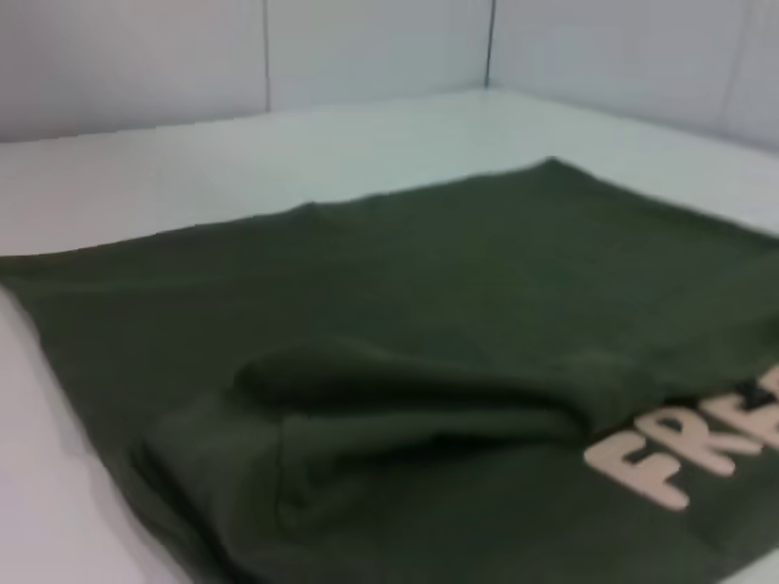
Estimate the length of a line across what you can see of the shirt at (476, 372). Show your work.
Real span ≈ 36.4 cm
Opposite edges: (55, 372), (767, 372)
Span in the image = 767 − 55 = 712 px
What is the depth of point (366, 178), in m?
0.687
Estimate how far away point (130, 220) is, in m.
0.572
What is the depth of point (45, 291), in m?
0.456
